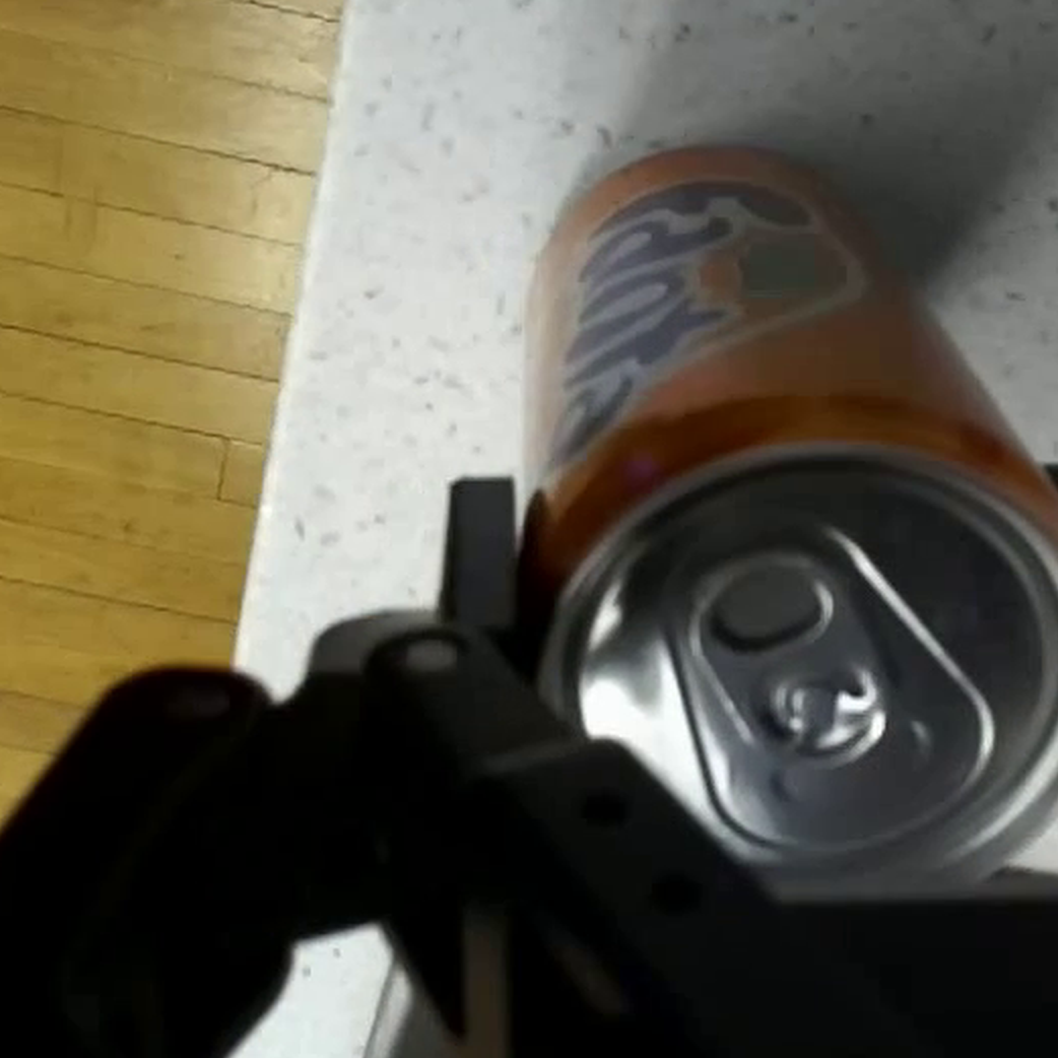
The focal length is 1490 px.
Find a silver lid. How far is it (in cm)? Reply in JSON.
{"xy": [827, 628], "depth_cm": 14.4}
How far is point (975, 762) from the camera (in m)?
0.15
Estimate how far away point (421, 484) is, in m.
0.25
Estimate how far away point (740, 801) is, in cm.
14.8
